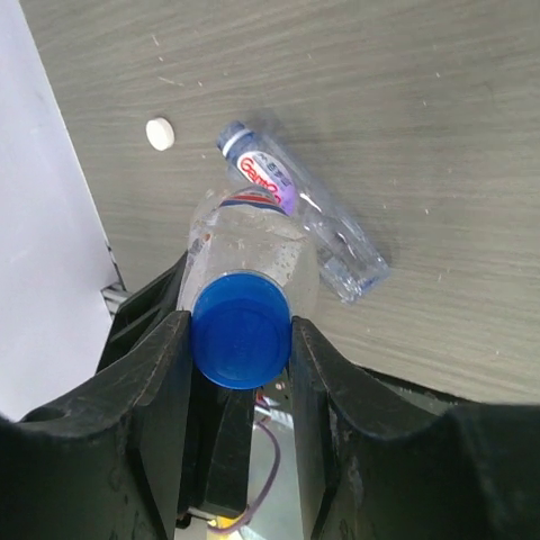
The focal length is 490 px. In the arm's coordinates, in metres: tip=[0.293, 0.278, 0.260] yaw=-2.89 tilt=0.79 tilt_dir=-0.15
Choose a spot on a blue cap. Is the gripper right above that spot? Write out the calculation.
Blue cap: at (242, 312)
Spot straight below the gripper: (308, 279)
Error right in the picture ≈ 0.009 m (measured parallel to the ground, though from here the point appears left of the landing spot)
Error up in the picture ≈ 0.015 m (measured parallel to the ground, though from here the point appears below the landing spot)
Picture right, in the arm's axes = (cos(yaw), sin(yaw)) = (cos(-2.89), sin(-2.89)) = (-0.969, -0.249)
Picture up, in the arm's axes = (-sin(yaw), cos(yaw)) = (0.249, -0.969)
Move = error right × picture right + error up × picture up = 0.009 × (-0.969, -0.249) + 0.015 × (0.249, -0.969) = (-0.005, -0.017) m
Goal = tip + move = (0.293, 0.278) + (-0.005, -0.017) = (0.288, 0.261) m
Length of the move = √((-0.005)² + (-0.017)²) = 0.018 m
Lined up (within 0.02 m)? 0.018 < 0.02, so yes
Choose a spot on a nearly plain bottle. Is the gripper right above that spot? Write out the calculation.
Nearly plain bottle: at (354, 269)
Spot straight below the gripper: (308, 279)
Error right in the picture ≈ -0.084 m (measured parallel to the ground, though from here the point appears right of the landing spot)
Error up in the picture ≈ -0.127 m (measured parallel to the ground, though from here the point appears above the landing spot)
Picture right, in the arm's axes = (cos(yaw), sin(yaw)) = (cos(-2.89), sin(-2.89)) = (-0.969, -0.249)
Picture up, in the arm's axes = (-sin(yaw), cos(yaw)) = (0.249, -0.969)
Move = error right × picture right + error up × picture up = -0.084 × (-0.969, -0.249) + (-0.127) × (0.249, -0.969) = (0.050, 0.144) m
Goal = tip + move = (0.293, 0.278) + (0.050, 0.144) = (0.343, 0.422) m
Length of the move = √(0.050² + 0.144²) = 0.152 m
Lined up (within 0.02 m)? 0.152 ≥ 0.02, so no
